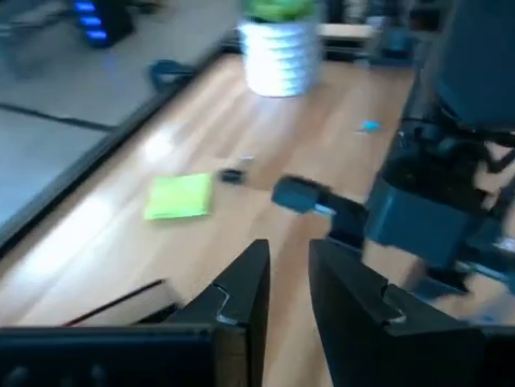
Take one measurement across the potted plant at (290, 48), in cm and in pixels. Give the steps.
Physical size ≈ 13.5 cm
Edges: (243, 48), (321, 48)
Size in pixels = 321 - 243 = 78 px
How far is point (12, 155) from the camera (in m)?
2.29
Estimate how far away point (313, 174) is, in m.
0.47
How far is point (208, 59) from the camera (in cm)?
74.5
